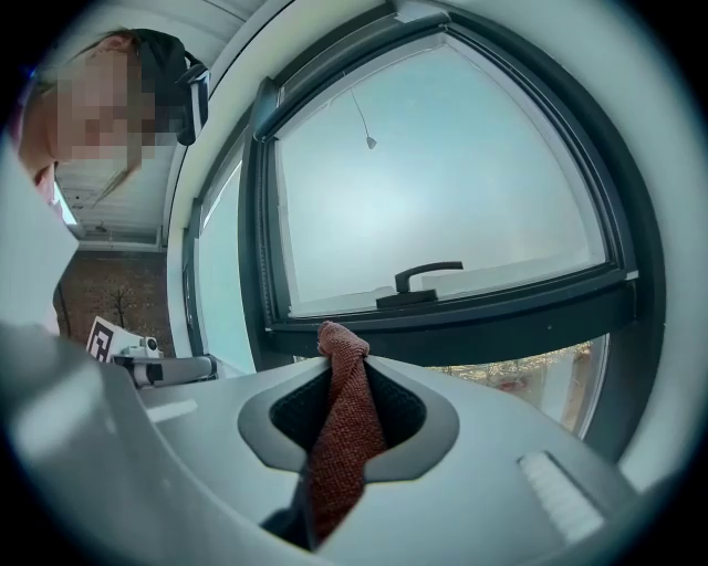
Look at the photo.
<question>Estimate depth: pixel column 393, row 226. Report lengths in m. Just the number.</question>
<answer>0.36</answer>
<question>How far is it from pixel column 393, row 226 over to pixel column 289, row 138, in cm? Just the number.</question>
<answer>63</answer>
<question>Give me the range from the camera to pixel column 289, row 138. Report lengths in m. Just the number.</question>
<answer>0.57</answer>
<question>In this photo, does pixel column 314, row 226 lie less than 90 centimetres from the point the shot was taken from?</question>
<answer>yes</answer>
